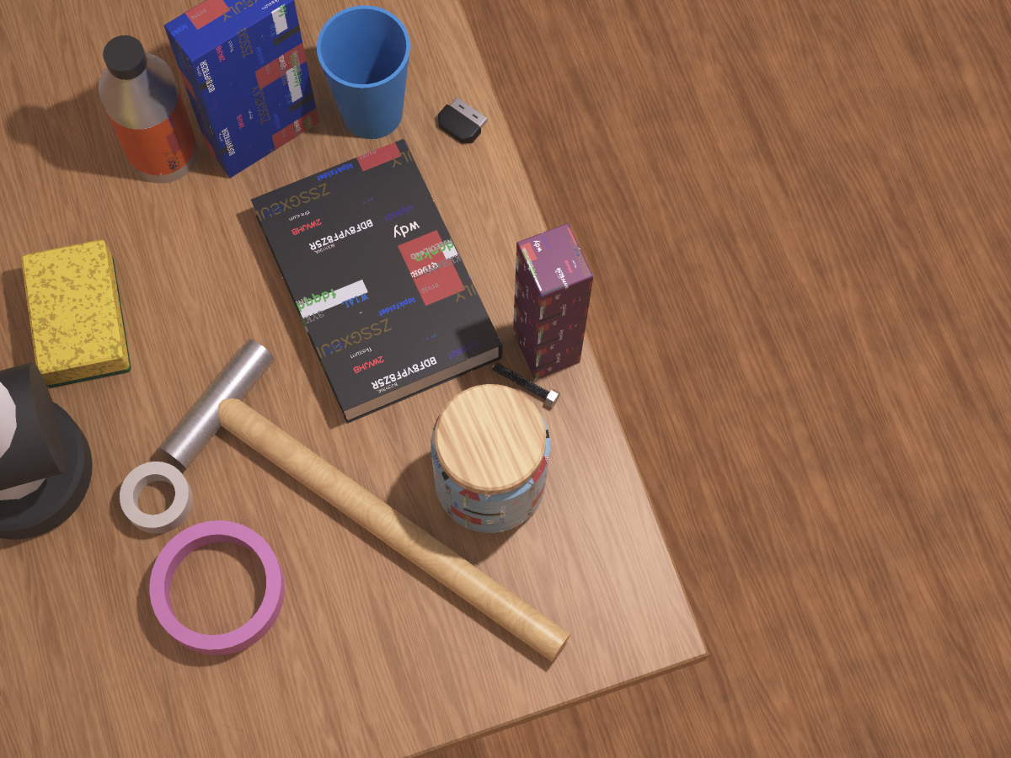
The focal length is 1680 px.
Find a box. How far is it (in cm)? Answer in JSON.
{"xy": [551, 300], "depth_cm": 117.4}
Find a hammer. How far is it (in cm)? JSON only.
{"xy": [348, 496], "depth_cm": 127.1}
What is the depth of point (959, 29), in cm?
244.6
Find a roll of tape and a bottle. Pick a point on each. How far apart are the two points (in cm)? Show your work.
Roll of tape: pixel (145, 478), depth ≈ 128.5 cm
Bottle: pixel (147, 111), depth ≈ 127.3 cm
Gap in the image plane ≈ 27.9 cm
Depth gap = 128.5 − 127.3 = 1.2 cm
Straight-line distance = √(gap in the image plane² + depth gap²) = √(27.9² + 1.2²) = 27.9 cm
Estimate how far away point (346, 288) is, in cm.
131.8
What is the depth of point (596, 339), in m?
2.285
